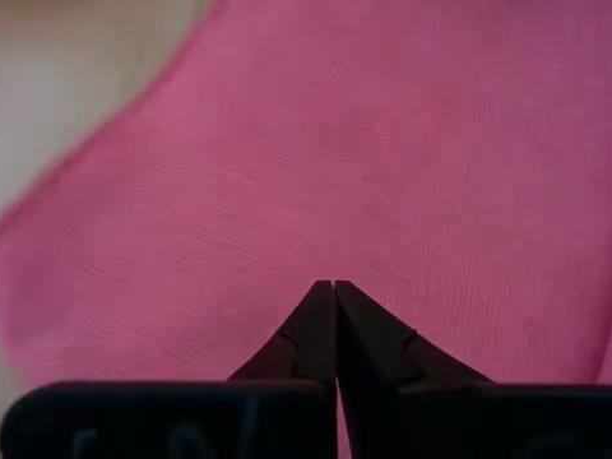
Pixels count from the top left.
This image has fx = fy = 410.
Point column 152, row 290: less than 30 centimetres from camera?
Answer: yep
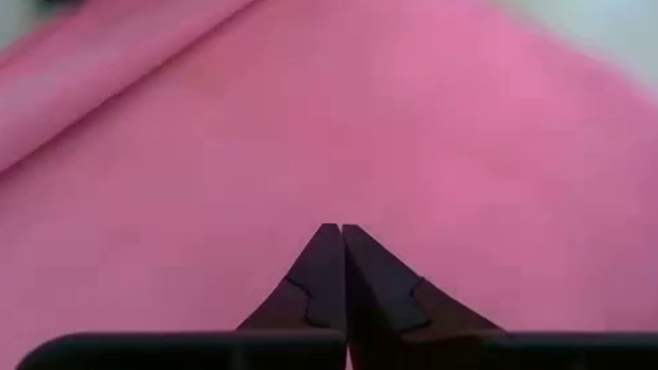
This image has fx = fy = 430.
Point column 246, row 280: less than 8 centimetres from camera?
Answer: nope
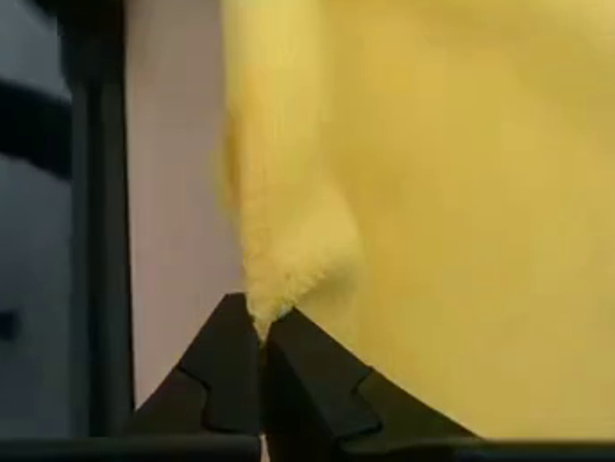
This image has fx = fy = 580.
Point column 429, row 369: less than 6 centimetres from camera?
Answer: nope
